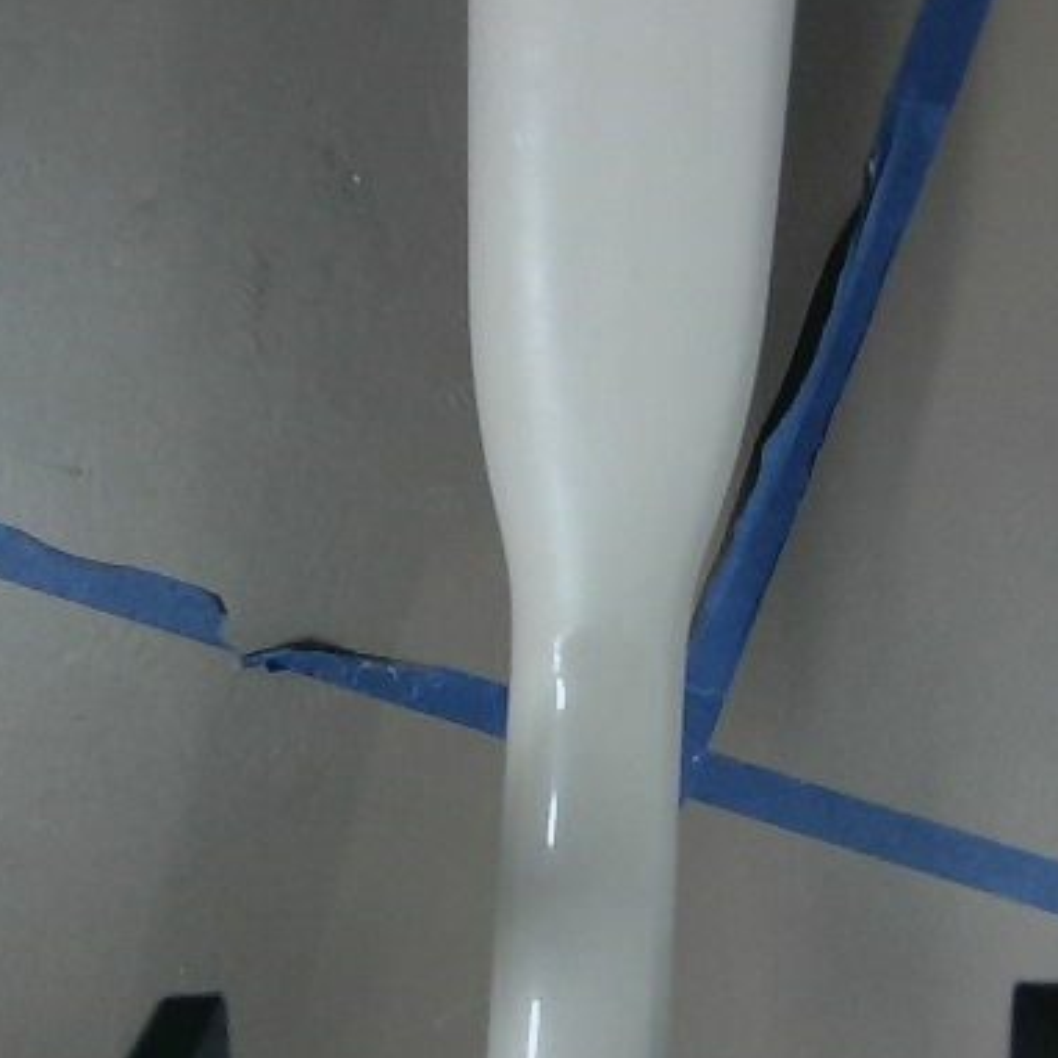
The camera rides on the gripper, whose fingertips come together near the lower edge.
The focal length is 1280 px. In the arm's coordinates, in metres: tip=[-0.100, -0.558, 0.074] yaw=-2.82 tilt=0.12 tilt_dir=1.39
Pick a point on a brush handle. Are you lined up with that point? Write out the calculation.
Brush handle: at (632, 12)
Where the gripper would land: (615, 1023)
Offset right in the picture ≈ 0.003 m
Offset up in the picture ≈ 0.121 m
Picture right, in the arm's axes = (cos(yaw), sin(yaw)) = (cos(-2.82), sin(-2.82)) = (-0.949, -0.316)
Picture up, in the arm's axes = (-sin(yaw), cos(yaw)) = (0.316, -0.949)
Move = offset right × picture right + offset up × picture up = 0.003 × (-0.949, -0.316) + 0.121 × (0.316, -0.949) = (0.035, -0.116) m
Target = tip + move = (-0.100, -0.558) + (0.035, -0.116) = (-0.065, -0.674) m
Distance to move = √(0.035² + (-0.116)²) = 0.121 m
Lined up (within 0.02 m)? 0.121 ≥ 0.02, so no
